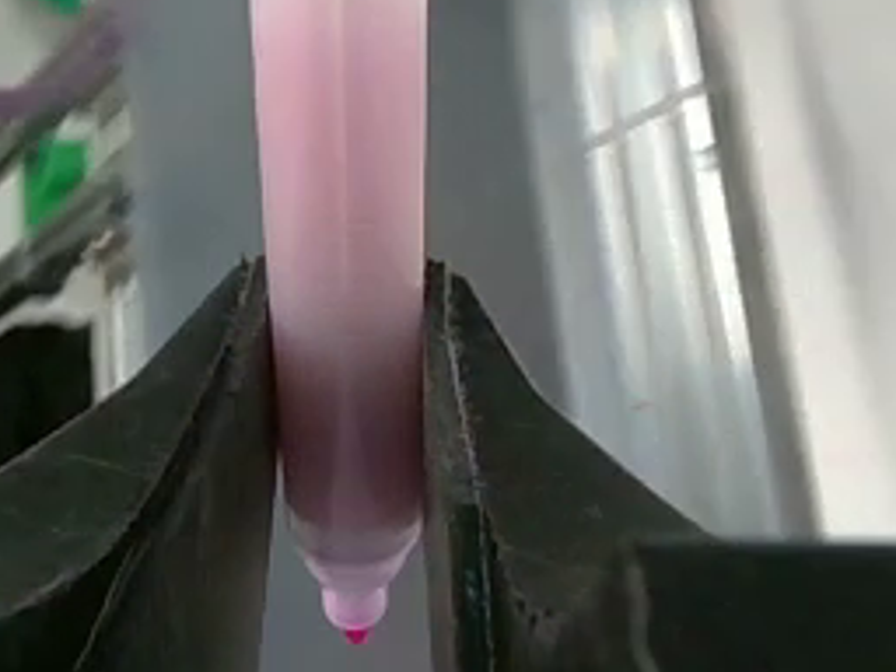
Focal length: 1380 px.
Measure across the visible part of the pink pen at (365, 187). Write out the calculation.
Physical span: about 1.4 cm
Opposite edges: (264, 187), (421, 187)
Span in pixels = 421 - 264 = 157 px
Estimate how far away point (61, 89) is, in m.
0.997
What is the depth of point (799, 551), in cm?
3.5
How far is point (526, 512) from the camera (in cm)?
8.3
